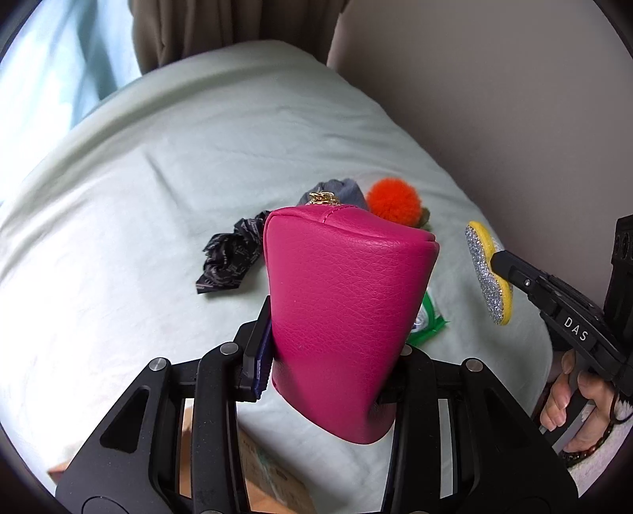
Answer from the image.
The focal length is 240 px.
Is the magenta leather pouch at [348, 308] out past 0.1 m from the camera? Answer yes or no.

No.

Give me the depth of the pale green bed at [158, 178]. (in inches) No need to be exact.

11 in.

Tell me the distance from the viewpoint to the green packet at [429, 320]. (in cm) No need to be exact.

25 cm.

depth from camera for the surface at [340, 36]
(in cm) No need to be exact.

50 cm.

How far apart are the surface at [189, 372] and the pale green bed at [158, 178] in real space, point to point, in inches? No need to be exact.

12 in.

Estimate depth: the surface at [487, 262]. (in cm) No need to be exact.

16 cm.

